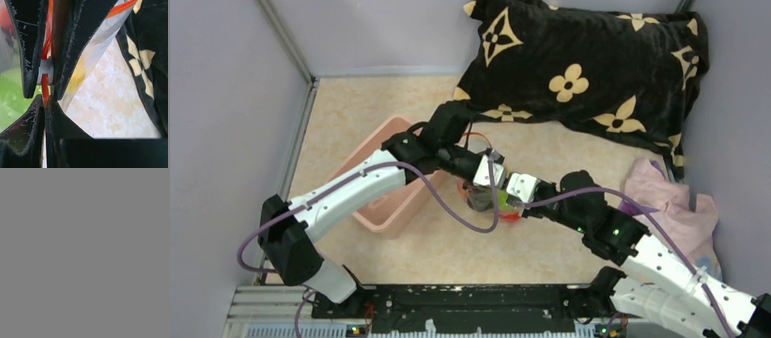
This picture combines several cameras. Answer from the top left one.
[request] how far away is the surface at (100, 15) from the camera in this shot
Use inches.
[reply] 3.2 in
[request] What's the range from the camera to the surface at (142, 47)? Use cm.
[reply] 52.0 cm
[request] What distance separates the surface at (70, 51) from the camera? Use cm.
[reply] 9.3 cm
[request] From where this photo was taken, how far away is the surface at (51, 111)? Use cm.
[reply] 10.9 cm
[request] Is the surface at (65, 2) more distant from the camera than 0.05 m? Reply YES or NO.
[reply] YES
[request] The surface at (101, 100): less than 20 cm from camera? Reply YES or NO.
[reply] NO
